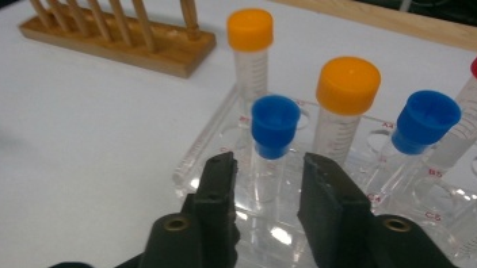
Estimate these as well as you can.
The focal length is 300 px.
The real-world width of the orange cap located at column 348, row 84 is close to 0.8 inches.
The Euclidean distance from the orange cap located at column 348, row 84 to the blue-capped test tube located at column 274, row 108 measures 1.1 inches.
